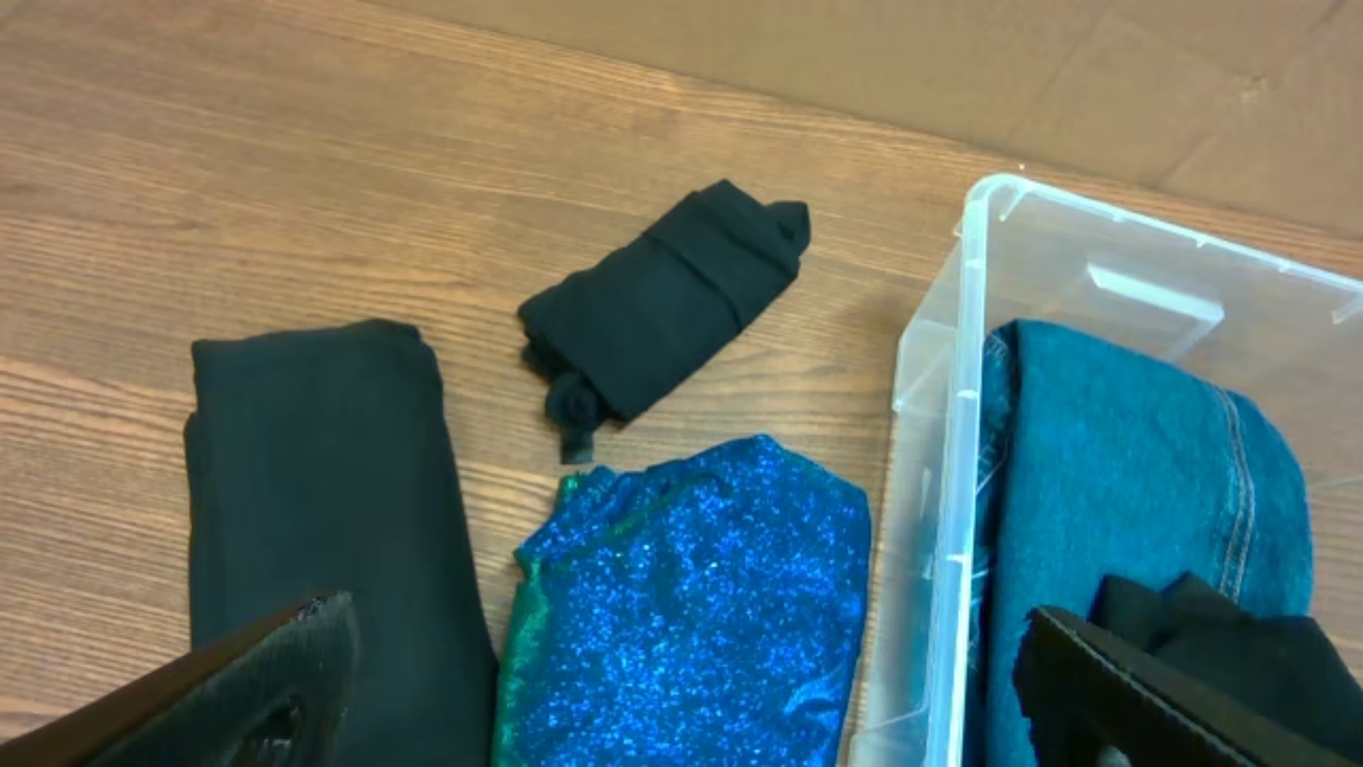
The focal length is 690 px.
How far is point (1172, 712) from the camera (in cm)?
6.6
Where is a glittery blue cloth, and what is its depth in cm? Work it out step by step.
Position in the image: (688, 616)
Edges: (517, 598), (866, 606)
Size in pixels = √((866 − 517)² + (606 − 598)²) = 349 px
Actual size ≈ 17.4 cm
Depth = focal length × actual size / size in pixels = 690 × 17.4 / 349 = 34.4 cm
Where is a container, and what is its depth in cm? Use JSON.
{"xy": [1251, 318], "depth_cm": 41.6}
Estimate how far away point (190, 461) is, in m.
0.361
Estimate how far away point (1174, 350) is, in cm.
43.8
